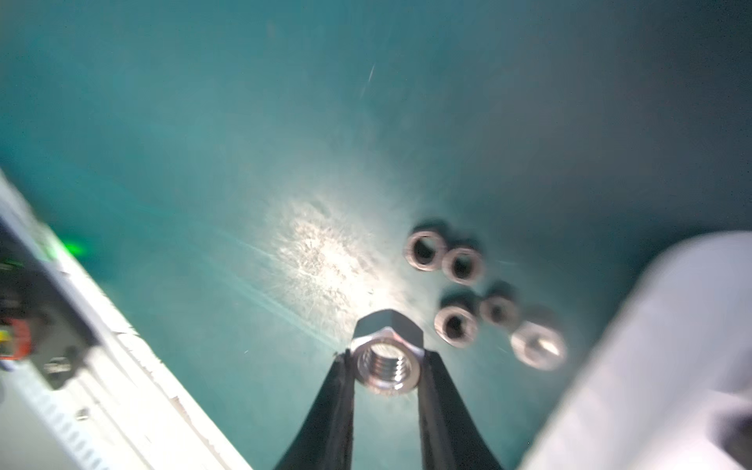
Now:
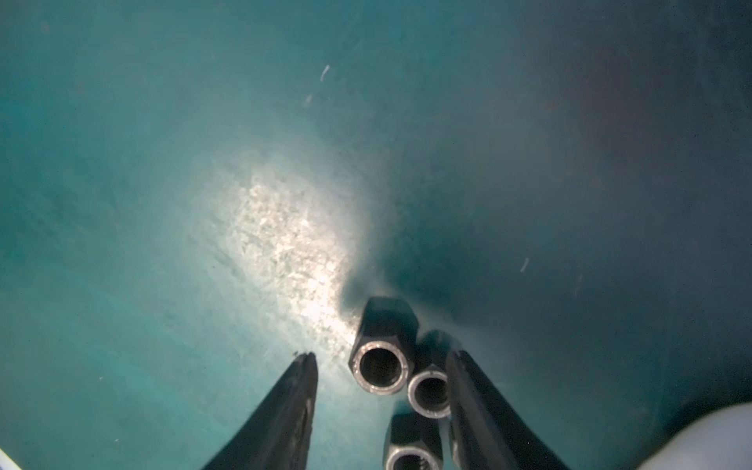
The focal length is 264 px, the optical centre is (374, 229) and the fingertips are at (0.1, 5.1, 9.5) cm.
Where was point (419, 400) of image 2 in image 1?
[454, 273]
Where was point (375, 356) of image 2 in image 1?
[419, 245]
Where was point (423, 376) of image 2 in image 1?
[455, 255]
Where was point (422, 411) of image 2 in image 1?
[458, 280]
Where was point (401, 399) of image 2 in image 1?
[442, 275]
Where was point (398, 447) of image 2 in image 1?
[446, 309]
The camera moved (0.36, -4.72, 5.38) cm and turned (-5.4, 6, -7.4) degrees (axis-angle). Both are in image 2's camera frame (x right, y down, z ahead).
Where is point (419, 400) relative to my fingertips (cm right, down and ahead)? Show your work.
Match in image 1: (454, 273)
Lens distortion: small
With the camera's turn undone = (454, 273) rotated by (5.4, -6, 7.4) degrees = (419, 255)
Parallax in y = 255 - 400 = -145 px
Pixels from centre = 255 - 229 = 26 px
Depth = (focal length × move down - pixels from centre × move ahead) / parallax = (264 × (-4.72) - 26 × 5.38) / (-145) = (-1246.08 - 139.88) / (-145) = -1385.96 / (-145) = 9.6 cm
Right of the camera ≈ 1.7 cm
Down from the camera ≈ 5.8 cm
From the fingertips = (right, down, depth) - fingertips = (1.7, 5.8, 9.6) - (0.1, 5.1, 9.5) = (1.6, 0.7, 0.1) cm
Is that point where the fingertips would close? yes
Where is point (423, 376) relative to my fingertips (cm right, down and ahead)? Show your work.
Match in image 1: (455, 255)
Lens distortion: small
With the camera's turn undone = (455, 255) rotated by (5.4, -6, 7.4) degrees = (423, 238)
Parallax in y = 238 - 376 = -138 px
Pixels from centre = 238 - 229 = 9 px
Depth = (focal length × move down - pixels from centre × move ahead) / parallax = (264 × (-4.72) - 9 × 5.38) / (-138) = (-1246.08 - 48.42) / (-138) = -1294.5 / (-138) = 9.4 cm
Right of the camera ≈ 1.8 cm
Down from the camera ≈ 4.9 cm
From the fingertips = (right, down, depth) - fingertips = (1.8, 4.9, 9.4) - (0.1, 5.1, 9.5) = (1.7, -0.2, -0.1) cm
Is that point where the fingertips would close? yes
